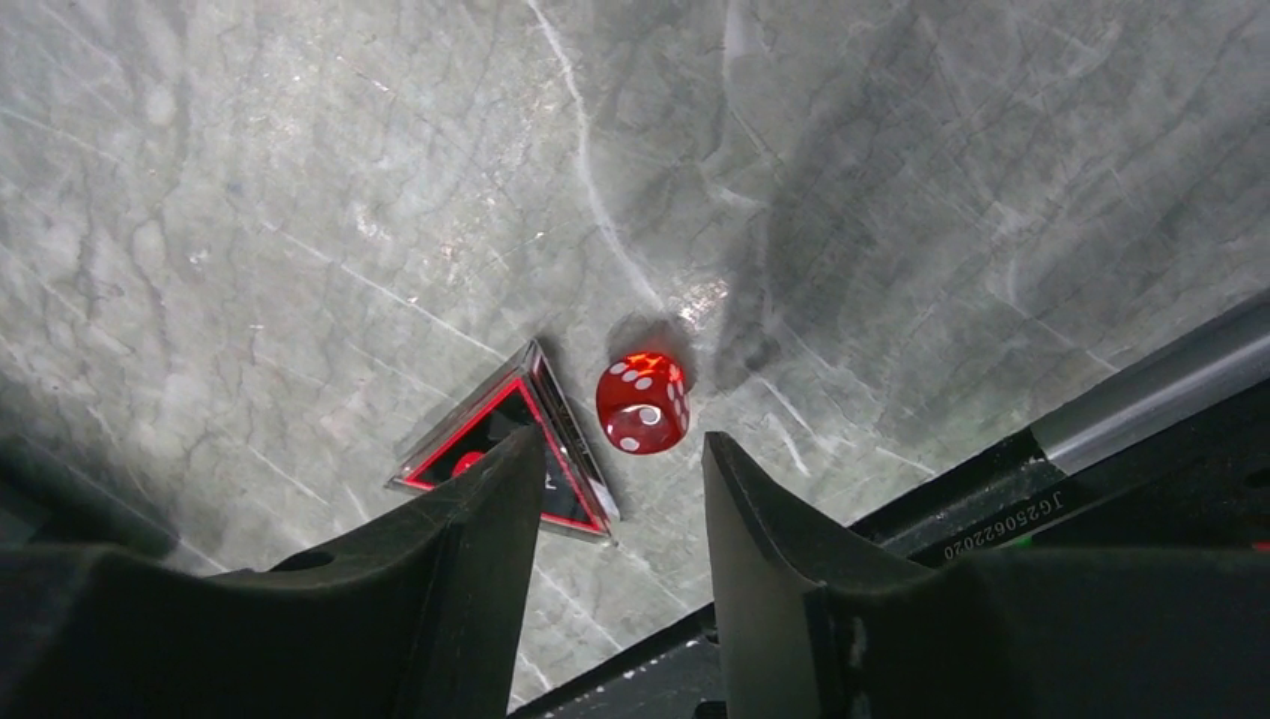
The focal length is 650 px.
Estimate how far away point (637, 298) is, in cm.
14.6
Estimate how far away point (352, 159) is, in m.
0.14
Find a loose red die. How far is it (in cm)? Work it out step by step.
Location: (643, 402)
Endpoints: (643, 351), (643, 454)
Apparent size = 454 - 351 = 103 px
True size ≈ 2.4 cm
Distance = focal length * true size / apparent size = 650 * 2.4 / 103 = 15.1 cm
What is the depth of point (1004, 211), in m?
0.12
